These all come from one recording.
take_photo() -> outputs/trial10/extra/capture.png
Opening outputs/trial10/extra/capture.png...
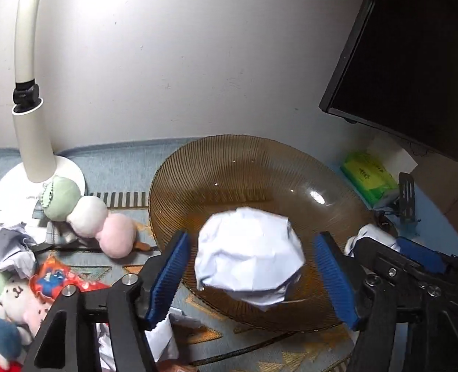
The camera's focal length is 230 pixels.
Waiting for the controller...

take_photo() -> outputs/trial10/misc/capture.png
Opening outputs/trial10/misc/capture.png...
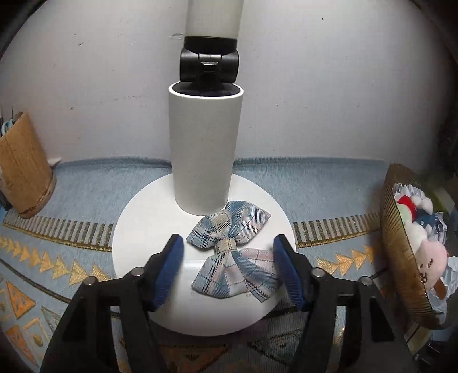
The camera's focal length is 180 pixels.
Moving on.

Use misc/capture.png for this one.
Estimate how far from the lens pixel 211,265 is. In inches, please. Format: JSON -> {"result_in": 4.3}
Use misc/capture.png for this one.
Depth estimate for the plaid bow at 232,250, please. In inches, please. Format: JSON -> {"result_in": 4.6}
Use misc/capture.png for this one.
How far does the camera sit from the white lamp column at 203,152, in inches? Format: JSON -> {"result_in": 4.1}
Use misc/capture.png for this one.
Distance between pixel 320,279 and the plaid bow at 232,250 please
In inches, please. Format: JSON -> {"result_in": 2.5}
